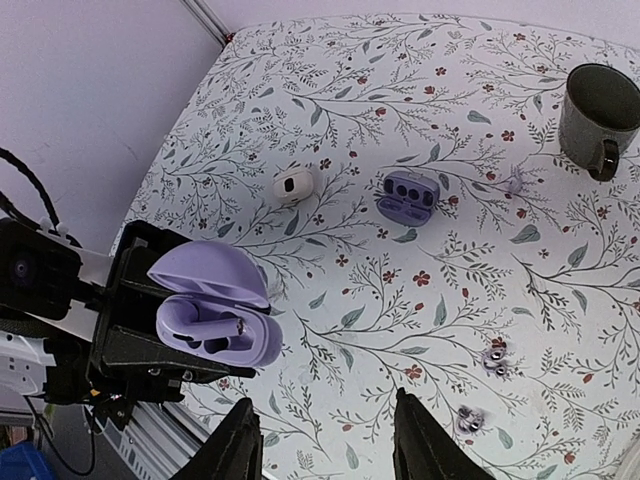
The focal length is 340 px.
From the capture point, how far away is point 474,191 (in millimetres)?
348

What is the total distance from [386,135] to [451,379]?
0.298 metres

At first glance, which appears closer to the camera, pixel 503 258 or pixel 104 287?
pixel 104 287

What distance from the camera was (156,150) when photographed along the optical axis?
695 mm

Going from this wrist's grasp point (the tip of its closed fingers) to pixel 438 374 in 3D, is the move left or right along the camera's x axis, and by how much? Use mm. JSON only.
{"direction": "right", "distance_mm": 113}

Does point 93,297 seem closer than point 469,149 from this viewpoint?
Yes

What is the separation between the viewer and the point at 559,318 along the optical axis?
0.269 m

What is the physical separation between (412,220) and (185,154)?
439 mm

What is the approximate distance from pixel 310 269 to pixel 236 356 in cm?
29.0

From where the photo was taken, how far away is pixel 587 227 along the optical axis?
0.281 m

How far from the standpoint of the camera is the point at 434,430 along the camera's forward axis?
70 millimetres

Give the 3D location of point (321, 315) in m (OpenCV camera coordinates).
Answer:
(0.000, 0.086, 0.373)

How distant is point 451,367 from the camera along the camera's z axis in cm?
29.9

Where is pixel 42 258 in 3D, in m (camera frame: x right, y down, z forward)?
(-0.122, 0.009, 0.114)

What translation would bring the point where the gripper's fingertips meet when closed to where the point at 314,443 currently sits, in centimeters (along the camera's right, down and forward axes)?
(-0.9, 17.0, 23.0)

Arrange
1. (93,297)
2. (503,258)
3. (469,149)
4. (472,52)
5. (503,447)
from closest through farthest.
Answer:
(93,297)
(503,447)
(503,258)
(469,149)
(472,52)

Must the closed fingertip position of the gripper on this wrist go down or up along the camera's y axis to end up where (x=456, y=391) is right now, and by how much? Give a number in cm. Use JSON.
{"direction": "down", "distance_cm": 9.6}

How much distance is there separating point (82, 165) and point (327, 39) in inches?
20.91

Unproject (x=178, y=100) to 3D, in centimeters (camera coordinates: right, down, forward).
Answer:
(-33.2, -31.9, 70.1)

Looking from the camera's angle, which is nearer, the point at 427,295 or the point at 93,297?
the point at 93,297

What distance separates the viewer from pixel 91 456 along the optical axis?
1.425 ft

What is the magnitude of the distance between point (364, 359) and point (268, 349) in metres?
0.251

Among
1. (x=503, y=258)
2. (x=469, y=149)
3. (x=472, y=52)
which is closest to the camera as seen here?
(x=503, y=258)

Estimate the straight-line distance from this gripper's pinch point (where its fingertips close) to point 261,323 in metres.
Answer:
0.036

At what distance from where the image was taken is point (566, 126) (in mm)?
279

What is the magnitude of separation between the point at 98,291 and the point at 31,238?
61 millimetres

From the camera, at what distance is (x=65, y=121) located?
49.7 centimetres
